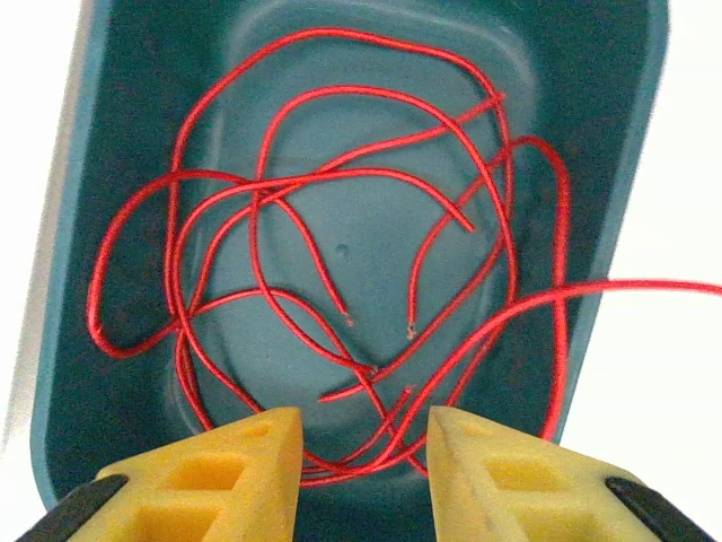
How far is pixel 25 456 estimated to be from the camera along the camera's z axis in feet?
0.710

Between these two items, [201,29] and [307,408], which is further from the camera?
[307,408]

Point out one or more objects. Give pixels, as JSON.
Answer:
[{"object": "red cable", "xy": [339, 171]}]

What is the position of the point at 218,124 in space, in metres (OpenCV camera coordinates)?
(-0.061, -0.063, 0.191)

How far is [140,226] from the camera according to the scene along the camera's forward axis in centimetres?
17.1

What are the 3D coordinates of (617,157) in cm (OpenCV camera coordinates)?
(7.5, -3.3, 12.8)

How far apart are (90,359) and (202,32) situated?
13.0cm

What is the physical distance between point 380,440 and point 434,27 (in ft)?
0.588

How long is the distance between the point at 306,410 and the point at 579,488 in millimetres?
155

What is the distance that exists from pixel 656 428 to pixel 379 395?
12.5cm

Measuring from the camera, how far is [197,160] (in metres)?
0.190

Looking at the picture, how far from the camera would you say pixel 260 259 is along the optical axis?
197 mm

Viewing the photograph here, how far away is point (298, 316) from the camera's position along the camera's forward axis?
0.198 meters

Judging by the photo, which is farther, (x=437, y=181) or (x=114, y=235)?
(x=437, y=181)

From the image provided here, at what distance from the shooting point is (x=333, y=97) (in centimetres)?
18.8

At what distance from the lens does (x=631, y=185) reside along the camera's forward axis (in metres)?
0.126

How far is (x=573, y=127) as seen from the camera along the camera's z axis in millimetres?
156

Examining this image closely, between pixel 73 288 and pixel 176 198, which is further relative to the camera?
pixel 176 198
